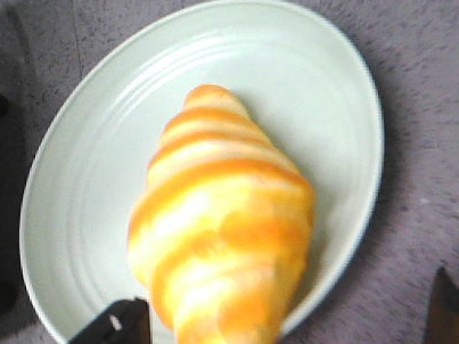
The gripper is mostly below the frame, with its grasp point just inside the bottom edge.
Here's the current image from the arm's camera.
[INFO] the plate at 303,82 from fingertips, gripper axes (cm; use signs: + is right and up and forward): (1.1, 1.9, 18.4)
